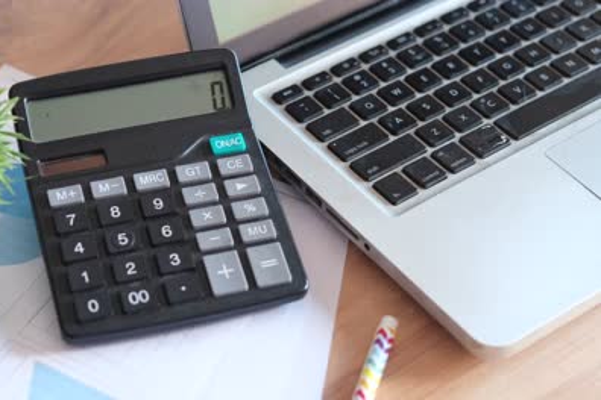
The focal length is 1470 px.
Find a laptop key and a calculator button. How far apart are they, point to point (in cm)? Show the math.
Laptop key: at (387, 158), depth ~ 75.0 cm
Calculator button: at (225, 273), depth ~ 70.3 cm
Offset across the image ~ 10.0 cm
Depth offset = 75.0 - 70.3 = 4.7 cm
Distance = sqrt(offset across the image**2 + depth offset**2) = sqrt(10.0**2 + 4.7**2) = 11.0 cm
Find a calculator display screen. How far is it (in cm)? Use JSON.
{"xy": [128, 106], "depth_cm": 75.3}
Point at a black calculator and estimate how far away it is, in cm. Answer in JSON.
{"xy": [152, 196], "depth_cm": 72.4}
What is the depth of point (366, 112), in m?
0.773
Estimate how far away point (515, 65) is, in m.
0.806
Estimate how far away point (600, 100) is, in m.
0.792
